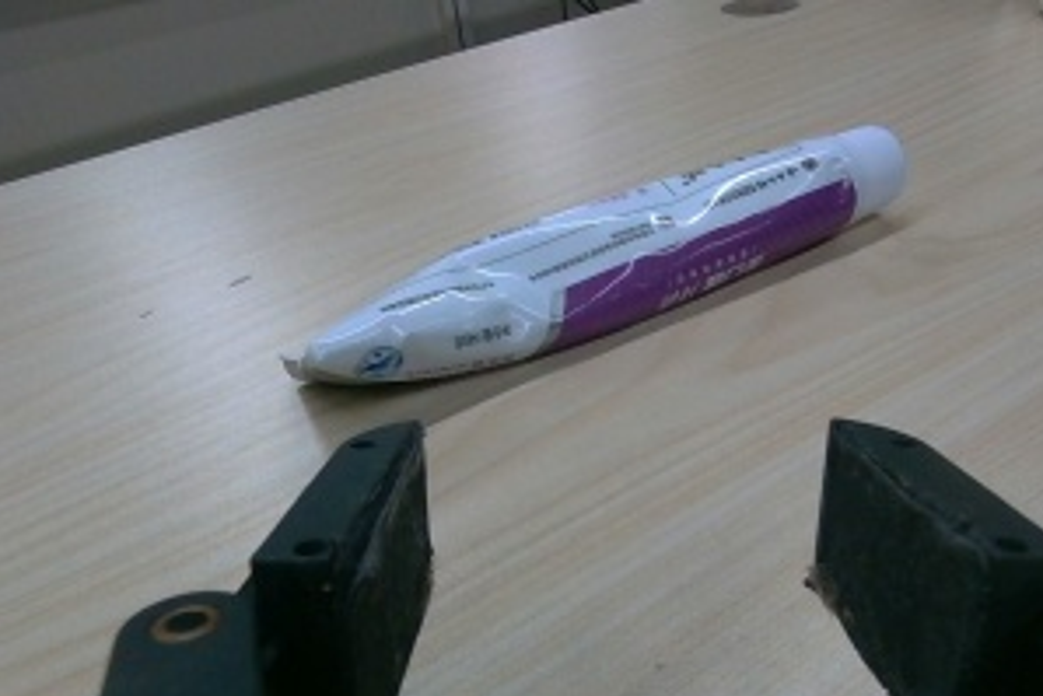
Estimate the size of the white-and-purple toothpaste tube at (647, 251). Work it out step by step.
Physical size ≈ 19.2 cm
Opposite edges: (290, 371), (905, 166)
Apparent size = √((905 - 290)² + (371 - 166)²) = 648 px
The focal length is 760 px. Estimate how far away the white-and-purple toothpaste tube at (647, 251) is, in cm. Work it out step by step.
Distance = focal length · physical size / apparent size = 760 · 19.2 / 648 = 22.5 cm
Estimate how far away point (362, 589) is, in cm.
7.2
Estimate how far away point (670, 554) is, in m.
0.16
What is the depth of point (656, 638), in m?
0.14
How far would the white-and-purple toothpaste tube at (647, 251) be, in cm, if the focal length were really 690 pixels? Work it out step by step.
Distance = focal length · physical size / apparent size = 690 · 19.2 / 648 = 20.4 cm
